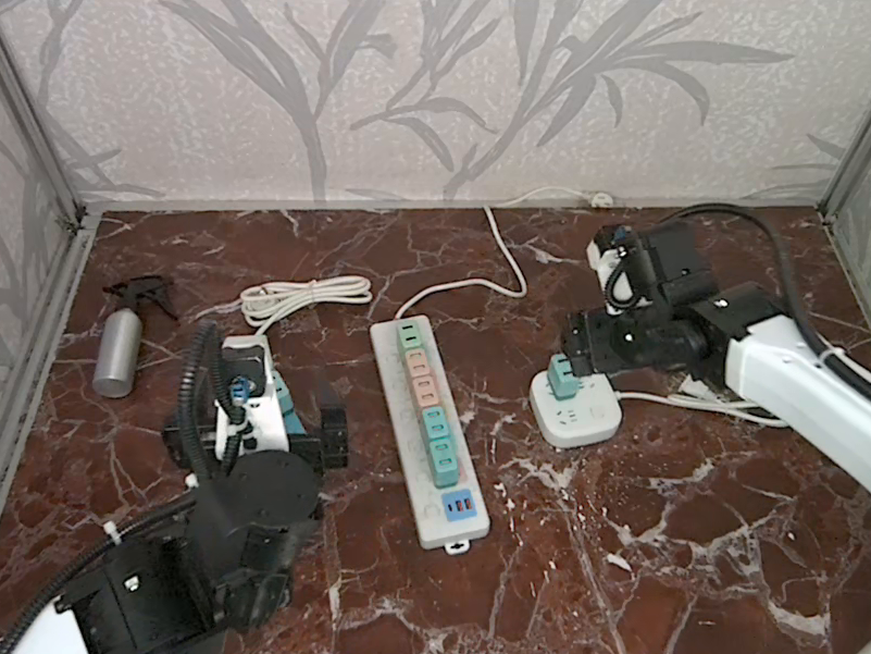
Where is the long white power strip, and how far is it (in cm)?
(448, 519), 89.7 cm
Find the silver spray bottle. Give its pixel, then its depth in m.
(115, 366), 1.024 m
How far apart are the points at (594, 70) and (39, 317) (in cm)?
87.6
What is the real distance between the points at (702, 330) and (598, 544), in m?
0.380
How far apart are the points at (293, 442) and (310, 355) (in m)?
0.479
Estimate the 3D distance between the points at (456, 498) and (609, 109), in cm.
60.8
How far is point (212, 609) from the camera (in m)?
0.519
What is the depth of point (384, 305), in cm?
113.2
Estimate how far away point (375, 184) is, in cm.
126.5
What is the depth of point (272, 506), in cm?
49.2
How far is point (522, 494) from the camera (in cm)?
95.0
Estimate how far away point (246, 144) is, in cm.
120.5
